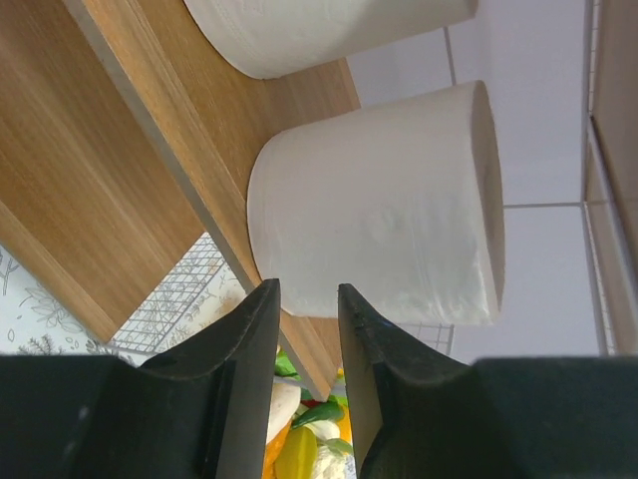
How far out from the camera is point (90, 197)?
14.13 inches

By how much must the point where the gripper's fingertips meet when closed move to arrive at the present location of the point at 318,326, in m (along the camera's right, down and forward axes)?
(0.006, 0.032, 0.087)

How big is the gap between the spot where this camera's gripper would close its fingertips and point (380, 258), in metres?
0.033

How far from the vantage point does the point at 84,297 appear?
0.353 m

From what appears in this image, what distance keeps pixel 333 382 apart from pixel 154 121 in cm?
18.6

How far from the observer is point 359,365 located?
82 millimetres

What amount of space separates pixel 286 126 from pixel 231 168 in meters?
0.055

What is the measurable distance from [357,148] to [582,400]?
14.0 centimetres

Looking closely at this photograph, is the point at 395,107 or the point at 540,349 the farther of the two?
the point at 540,349

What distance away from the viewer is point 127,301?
1.278 ft

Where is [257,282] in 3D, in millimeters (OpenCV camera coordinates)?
(-26, 19, 190)

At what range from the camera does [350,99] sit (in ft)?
0.955

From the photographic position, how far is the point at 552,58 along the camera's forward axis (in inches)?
12.37

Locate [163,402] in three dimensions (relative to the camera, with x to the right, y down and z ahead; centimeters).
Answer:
(-1.7, 1.8, 4.4)

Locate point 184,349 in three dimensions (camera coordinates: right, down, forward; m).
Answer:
(-0.027, 0.022, 0.082)

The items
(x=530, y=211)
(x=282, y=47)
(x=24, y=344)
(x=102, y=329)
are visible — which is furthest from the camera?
(x=530, y=211)

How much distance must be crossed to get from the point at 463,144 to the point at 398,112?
35mm

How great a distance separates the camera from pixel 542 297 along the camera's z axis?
0.474 m

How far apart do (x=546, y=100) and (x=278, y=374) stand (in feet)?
1.537

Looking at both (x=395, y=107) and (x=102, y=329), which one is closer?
(x=395, y=107)

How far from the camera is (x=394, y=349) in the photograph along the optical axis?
82 millimetres

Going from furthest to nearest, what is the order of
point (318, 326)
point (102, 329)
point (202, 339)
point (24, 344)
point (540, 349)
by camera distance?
point (540, 349) > point (102, 329) > point (24, 344) > point (318, 326) > point (202, 339)

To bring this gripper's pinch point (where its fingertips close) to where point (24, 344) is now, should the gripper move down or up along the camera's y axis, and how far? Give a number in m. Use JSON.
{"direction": "down", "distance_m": 0.067}

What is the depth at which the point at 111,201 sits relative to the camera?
37.6cm

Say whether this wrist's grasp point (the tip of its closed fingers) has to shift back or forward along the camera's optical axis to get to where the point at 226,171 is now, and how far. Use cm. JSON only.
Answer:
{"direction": "forward", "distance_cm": 2.5}

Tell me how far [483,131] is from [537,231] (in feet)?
1.034

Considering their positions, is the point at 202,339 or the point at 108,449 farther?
the point at 202,339
